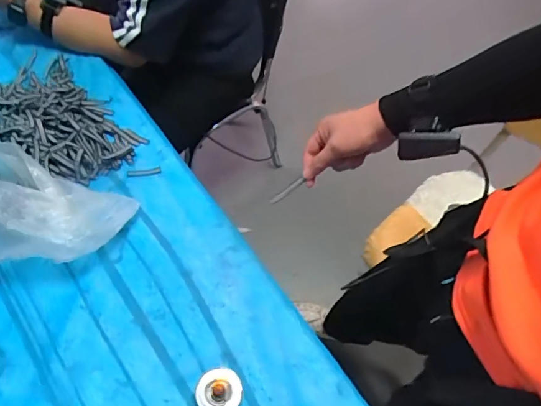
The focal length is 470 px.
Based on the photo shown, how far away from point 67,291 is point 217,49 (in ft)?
2.039

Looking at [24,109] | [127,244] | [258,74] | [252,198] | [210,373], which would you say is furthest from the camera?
[252,198]

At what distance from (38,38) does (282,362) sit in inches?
28.31

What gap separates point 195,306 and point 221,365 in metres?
0.095

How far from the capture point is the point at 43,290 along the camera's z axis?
679 millimetres

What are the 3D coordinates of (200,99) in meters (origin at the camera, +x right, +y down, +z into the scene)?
(-0.165, -0.243, 1.112)

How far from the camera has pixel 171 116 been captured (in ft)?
3.559

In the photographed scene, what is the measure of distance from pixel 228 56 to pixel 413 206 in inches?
21.88

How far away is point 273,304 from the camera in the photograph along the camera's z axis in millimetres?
695

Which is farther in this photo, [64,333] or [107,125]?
[107,125]

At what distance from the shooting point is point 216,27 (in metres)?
0.986

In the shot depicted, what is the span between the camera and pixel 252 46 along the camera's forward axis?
1.115 meters

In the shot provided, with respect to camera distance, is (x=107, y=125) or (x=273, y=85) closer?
(x=107, y=125)

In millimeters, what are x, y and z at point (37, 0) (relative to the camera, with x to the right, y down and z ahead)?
(-406, -351, 823)

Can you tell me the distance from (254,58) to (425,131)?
2.226 ft

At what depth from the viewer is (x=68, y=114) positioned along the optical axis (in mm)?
807

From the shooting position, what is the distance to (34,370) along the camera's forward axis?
626mm

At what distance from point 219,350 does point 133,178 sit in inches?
12.39

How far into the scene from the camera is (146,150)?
2.604 feet

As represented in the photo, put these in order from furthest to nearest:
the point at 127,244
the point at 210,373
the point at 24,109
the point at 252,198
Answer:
the point at 252,198 > the point at 24,109 > the point at 127,244 > the point at 210,373

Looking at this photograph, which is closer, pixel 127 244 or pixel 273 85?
pixel 127 244

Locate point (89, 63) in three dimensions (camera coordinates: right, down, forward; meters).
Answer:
(-0.332, -0.256, 0.864)

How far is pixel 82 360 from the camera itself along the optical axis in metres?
0.635
